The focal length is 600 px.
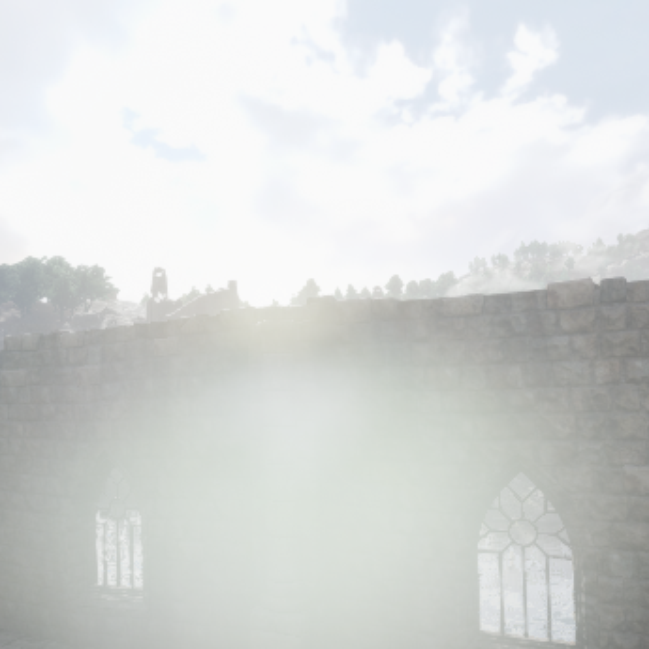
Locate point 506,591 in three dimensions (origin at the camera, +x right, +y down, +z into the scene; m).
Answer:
(8.90, 13.27, 29.65)

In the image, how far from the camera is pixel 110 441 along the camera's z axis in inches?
494

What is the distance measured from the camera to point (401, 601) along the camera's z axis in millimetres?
10365

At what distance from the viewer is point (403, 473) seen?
10553 millimetres

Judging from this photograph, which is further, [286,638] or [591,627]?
[286,638]

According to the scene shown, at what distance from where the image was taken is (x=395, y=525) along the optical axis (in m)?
10.5

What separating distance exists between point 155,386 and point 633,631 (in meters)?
9.37

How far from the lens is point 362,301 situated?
1093cm

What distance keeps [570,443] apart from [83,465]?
9727mm

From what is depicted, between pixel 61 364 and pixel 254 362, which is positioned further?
pixel 61 364

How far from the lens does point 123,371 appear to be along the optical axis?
12564mm

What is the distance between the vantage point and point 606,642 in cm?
927

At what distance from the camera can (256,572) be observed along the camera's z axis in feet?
36.0

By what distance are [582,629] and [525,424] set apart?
3.30 meters

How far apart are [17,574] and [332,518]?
7.82 m

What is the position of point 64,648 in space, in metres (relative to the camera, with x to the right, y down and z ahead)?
(-5.63, 7.03, 12.30)

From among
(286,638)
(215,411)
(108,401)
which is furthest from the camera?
(108,401)

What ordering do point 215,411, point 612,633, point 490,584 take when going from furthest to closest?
1. point 490,584
2. point 215,411
3. point 612,633

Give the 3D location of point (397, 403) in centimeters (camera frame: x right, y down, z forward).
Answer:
(127, 144, 1071)

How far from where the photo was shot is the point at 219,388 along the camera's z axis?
11.8 meters

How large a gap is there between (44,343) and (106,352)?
70.5 inches

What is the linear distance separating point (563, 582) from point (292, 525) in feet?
85.2

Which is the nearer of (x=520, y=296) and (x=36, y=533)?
(x=520, y=296)
